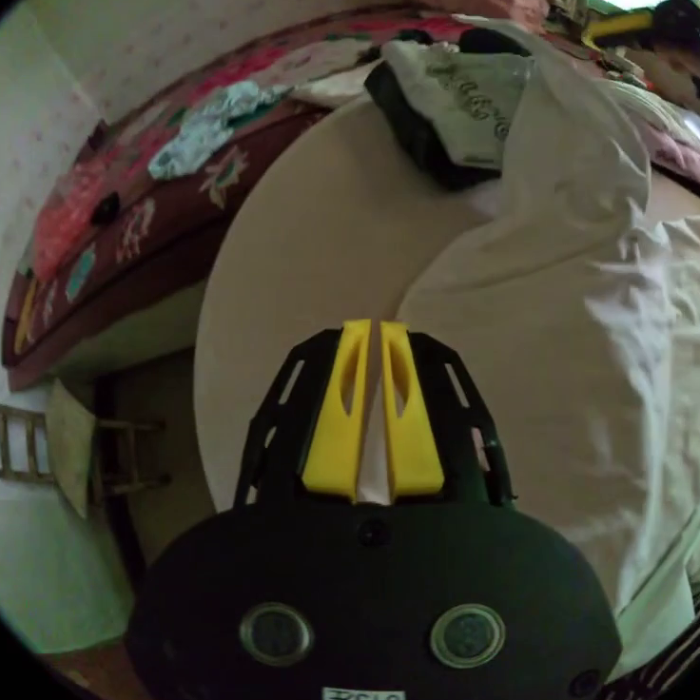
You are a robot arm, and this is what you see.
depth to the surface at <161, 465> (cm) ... 112
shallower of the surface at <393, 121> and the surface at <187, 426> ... surface at <393, 121>
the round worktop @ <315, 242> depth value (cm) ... 27
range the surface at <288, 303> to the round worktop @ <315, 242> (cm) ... 7
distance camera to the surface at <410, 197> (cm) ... 26
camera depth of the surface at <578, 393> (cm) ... 18
